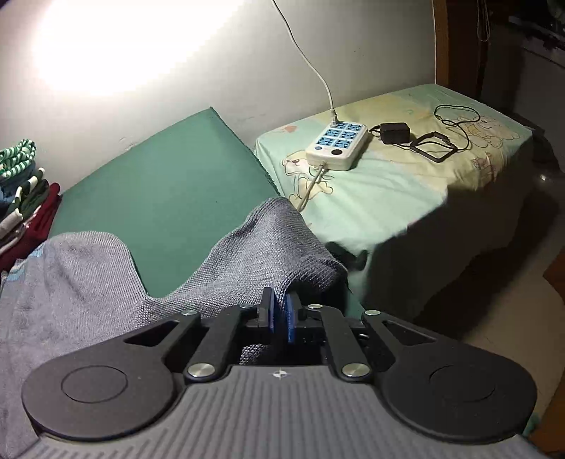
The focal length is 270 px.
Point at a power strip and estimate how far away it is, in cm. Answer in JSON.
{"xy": [338, 145], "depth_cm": 52.1}
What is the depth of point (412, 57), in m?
0.74
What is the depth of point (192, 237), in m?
0.28
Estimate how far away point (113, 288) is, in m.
0.24
